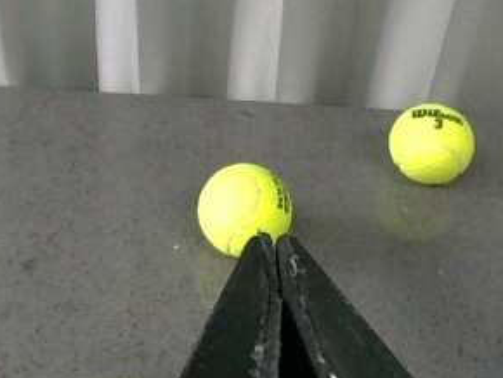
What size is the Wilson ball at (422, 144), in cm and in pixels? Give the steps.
Real size: about 6.9 cm
Opposite edges: (389, 144), (474, 144)
Size in the image = 474 - 389 = 85 px
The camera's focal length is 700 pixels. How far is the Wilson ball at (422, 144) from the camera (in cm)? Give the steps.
Distance from the camera = focal length * real size / size in the image = 700 * 6.9 / 85 = 56.8 cm
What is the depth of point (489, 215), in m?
0.567
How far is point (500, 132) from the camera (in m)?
0.689
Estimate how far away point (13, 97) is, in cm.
68.9
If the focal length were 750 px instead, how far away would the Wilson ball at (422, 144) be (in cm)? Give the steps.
Distance from the camera = focal length * real size / size in the image = 750 * 6.9 / 85 = 60.9 cm
